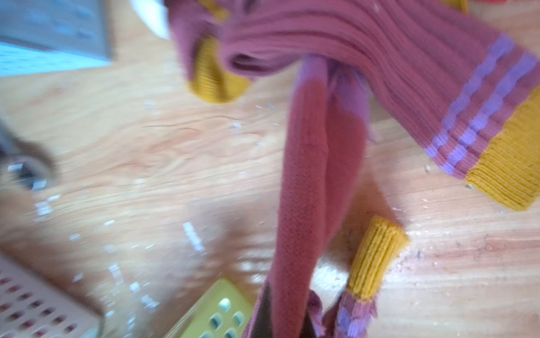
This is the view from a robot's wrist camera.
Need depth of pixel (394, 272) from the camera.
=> 17.0cm
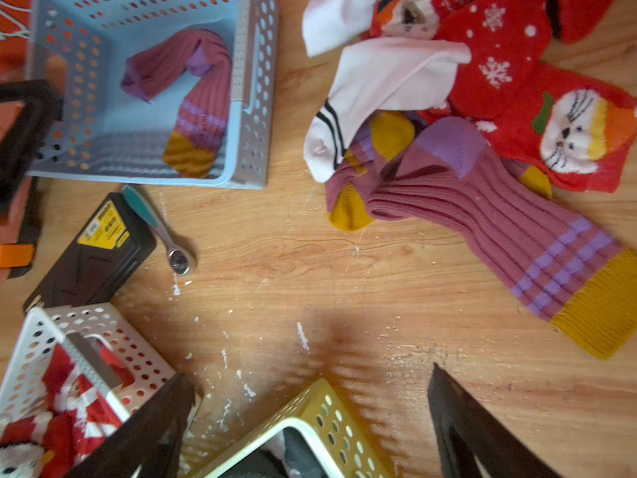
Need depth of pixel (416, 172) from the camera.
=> 20.9cm
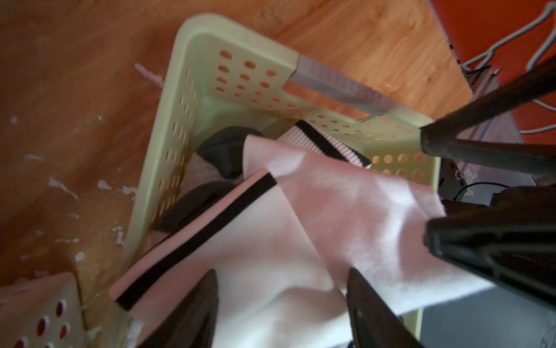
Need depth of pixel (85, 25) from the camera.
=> 14.8cm
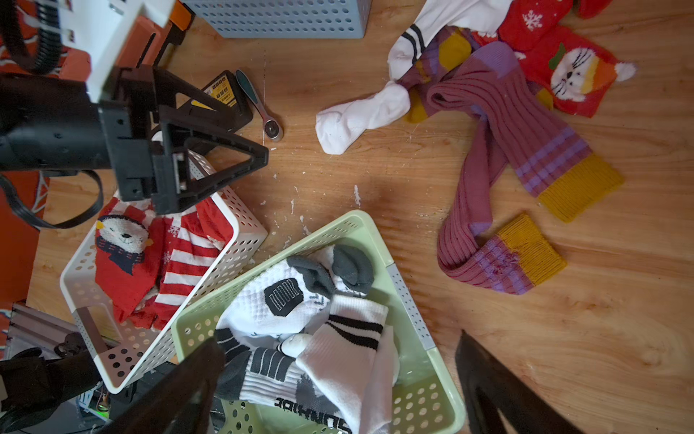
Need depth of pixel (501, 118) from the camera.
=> 27.1cm
